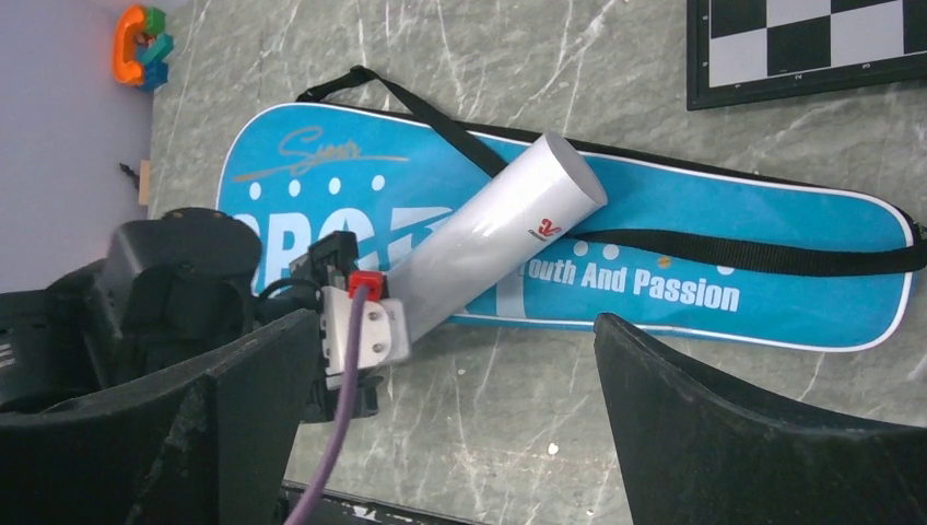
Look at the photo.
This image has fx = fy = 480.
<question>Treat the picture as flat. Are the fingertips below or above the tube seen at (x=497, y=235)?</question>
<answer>below</answer>
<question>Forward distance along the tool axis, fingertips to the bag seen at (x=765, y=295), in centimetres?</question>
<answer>9.6 cm</answer>
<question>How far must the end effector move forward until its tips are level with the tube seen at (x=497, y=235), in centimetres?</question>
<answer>14.7 cm</answer>
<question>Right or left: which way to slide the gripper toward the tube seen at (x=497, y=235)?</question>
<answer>right</answer>
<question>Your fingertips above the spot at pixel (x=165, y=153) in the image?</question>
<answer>no</answer>
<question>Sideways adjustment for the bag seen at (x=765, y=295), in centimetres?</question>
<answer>19.4 cm right</answer>
